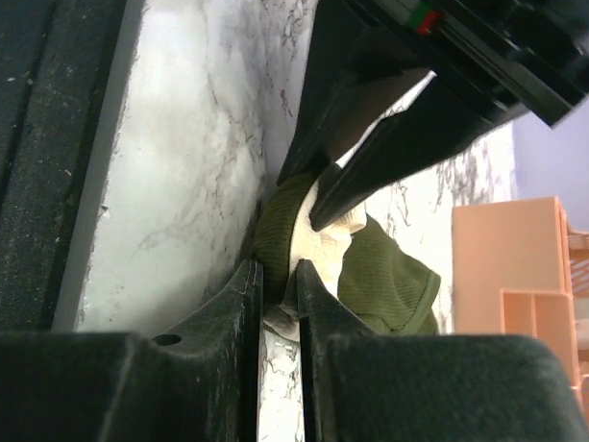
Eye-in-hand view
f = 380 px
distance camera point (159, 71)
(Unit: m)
Estimated at 0.134 m.
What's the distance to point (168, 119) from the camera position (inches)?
About 5.3 in from the camera.
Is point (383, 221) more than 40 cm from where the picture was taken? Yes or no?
No.
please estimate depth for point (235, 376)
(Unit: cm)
Somewhere near 7.5 cm.
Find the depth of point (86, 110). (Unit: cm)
Around 12.6 cm.
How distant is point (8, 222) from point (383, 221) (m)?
0.210 m
